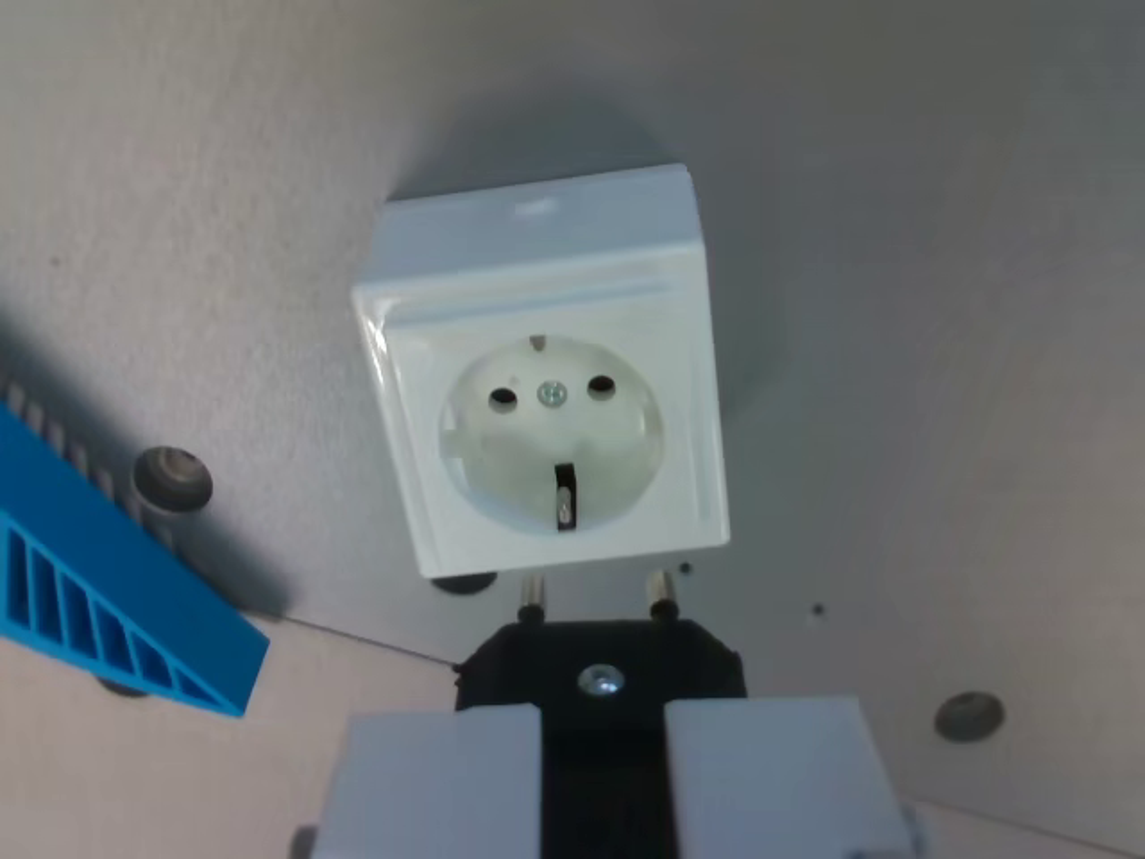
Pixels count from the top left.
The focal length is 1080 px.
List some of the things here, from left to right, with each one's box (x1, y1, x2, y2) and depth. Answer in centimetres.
blue plastic part: [0, 408, 268, 716]; 23.0 cm
white power socket: [354, 166, 730, 578]; 20.2 cm

